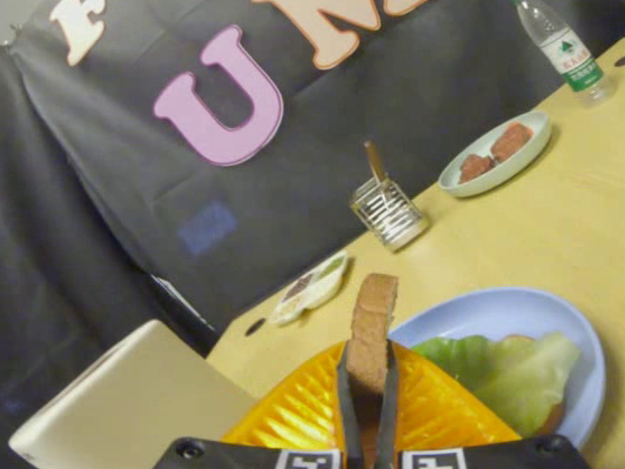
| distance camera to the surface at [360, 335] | 127 mm |
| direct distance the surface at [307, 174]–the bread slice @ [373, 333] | 780 mm |
